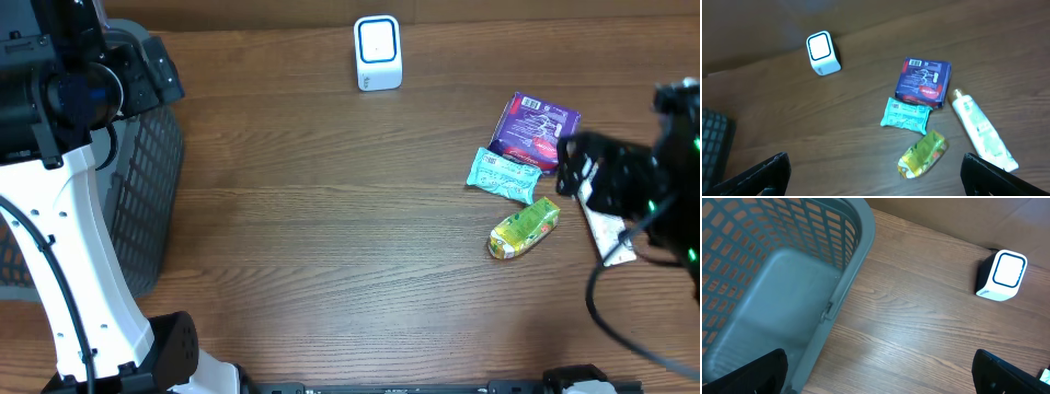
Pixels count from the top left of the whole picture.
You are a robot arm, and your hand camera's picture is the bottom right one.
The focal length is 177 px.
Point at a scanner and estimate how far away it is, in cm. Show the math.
Position in the image: (1004, 275)
Opposite edges: (991, 299), (1007, 250)
Size in the image = √((1007 − 991)² + (299 − 250)²) = 52 px
Actual size ≈ 14.0 cm
Distance = focal length × actual size ÷ size in the image = 177 × 14.0 ÷ 52 = 47.7 cm
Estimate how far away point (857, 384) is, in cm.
44.5
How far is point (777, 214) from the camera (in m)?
0.353
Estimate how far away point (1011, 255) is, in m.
0.461
